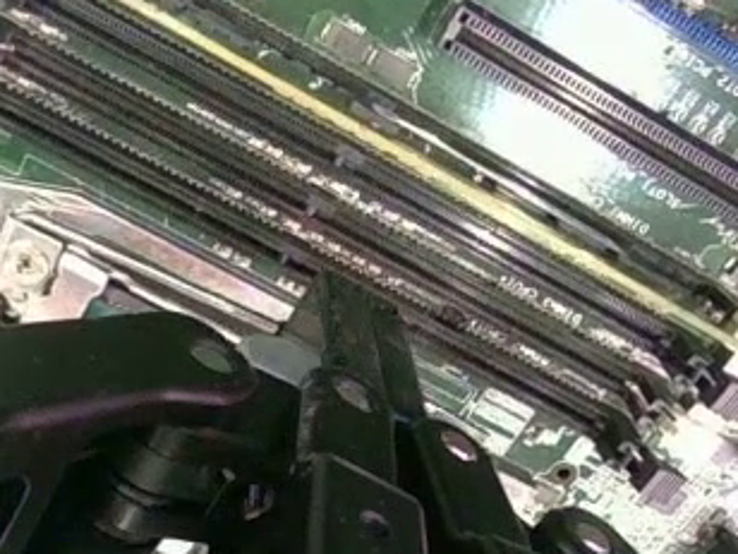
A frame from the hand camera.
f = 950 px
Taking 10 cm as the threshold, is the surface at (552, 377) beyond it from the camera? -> yes
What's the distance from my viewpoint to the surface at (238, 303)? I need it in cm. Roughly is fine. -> It's about 18 cm away.
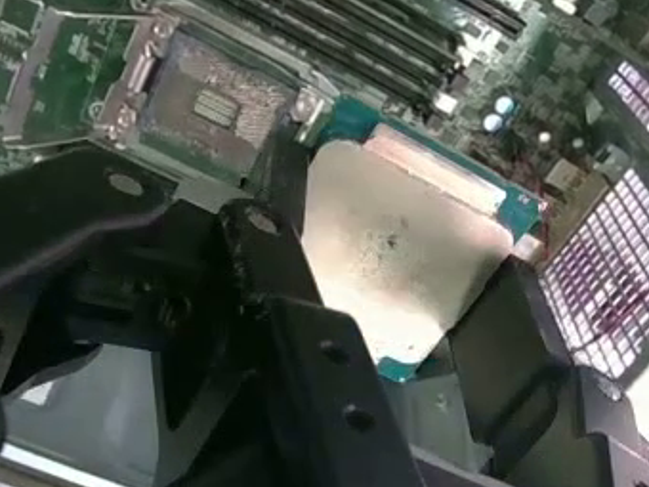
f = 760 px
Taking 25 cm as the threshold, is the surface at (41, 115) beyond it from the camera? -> yes
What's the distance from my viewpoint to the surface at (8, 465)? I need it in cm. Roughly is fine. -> It's about 26 cm away.
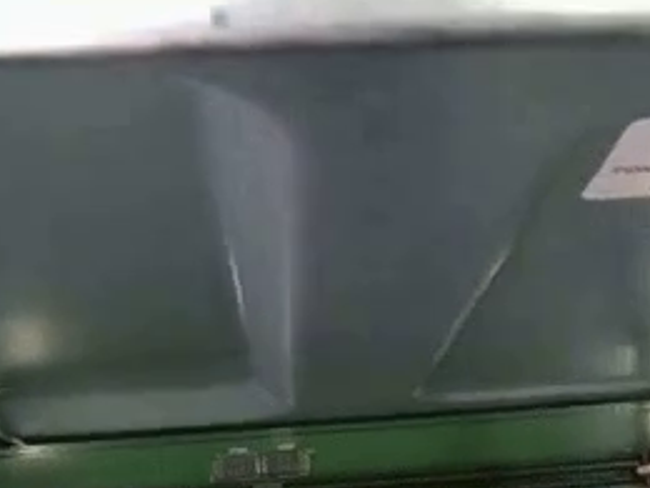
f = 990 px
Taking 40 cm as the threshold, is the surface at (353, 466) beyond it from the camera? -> no
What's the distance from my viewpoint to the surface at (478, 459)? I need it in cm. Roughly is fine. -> It's about 18 cm away.
